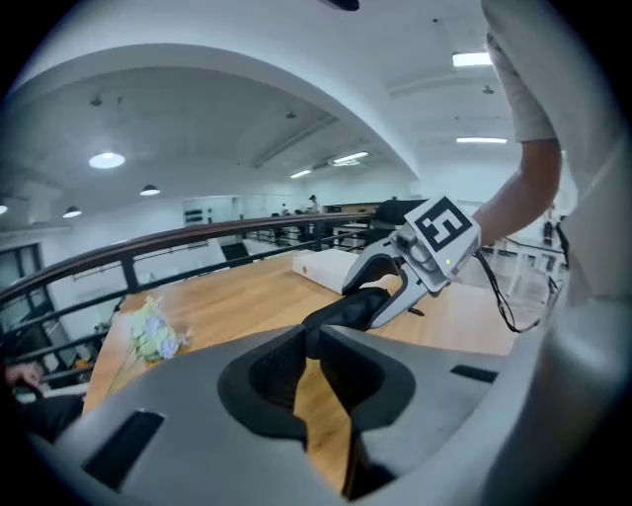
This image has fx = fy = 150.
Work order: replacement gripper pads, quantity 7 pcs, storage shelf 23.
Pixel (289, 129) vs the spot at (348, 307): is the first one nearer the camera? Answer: no
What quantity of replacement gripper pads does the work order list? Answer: 7 pcs
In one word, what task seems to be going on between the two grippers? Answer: Handover
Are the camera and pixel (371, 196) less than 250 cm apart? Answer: no
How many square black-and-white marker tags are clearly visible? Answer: One
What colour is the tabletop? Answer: The tabletop is a light wooden brown.
